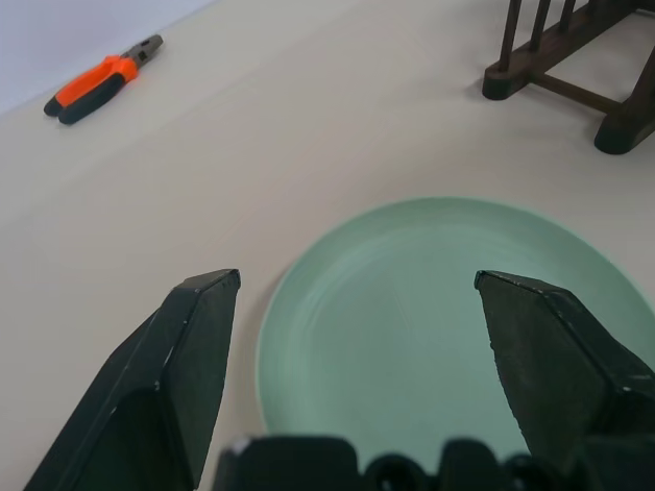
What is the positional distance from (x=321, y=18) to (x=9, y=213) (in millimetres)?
360

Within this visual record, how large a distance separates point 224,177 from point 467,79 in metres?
0.215

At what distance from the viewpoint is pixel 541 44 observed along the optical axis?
32.6cm

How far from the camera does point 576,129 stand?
28.7 centimetres

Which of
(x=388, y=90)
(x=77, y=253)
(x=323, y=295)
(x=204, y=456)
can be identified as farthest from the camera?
(x=388, y=90)

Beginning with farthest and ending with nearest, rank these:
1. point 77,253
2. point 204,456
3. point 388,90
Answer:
point 388,90, point 77,253, point 204,456

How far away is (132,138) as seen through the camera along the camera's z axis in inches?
14.51

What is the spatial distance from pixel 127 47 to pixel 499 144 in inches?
17.49

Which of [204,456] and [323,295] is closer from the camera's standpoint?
[204,456]

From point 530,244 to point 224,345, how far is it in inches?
7.80

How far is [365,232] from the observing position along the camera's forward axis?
250mm

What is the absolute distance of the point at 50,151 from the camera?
37.7 cm

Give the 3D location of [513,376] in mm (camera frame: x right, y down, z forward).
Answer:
(39, 28, 86)

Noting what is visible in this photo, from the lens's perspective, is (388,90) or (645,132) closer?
(645,132)

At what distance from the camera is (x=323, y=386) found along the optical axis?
200 mm

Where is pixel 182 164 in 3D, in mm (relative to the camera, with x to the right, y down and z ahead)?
(-117, -66, 332)

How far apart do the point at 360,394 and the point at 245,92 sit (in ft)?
0.986

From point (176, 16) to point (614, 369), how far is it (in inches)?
23.21

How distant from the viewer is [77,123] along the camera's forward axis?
1.317ft

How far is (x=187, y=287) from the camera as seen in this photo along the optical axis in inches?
3.20

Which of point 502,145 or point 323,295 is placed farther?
point 502,145

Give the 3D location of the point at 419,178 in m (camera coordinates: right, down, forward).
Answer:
(0.063, -0.045, 0.280)

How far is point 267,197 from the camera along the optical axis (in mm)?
291
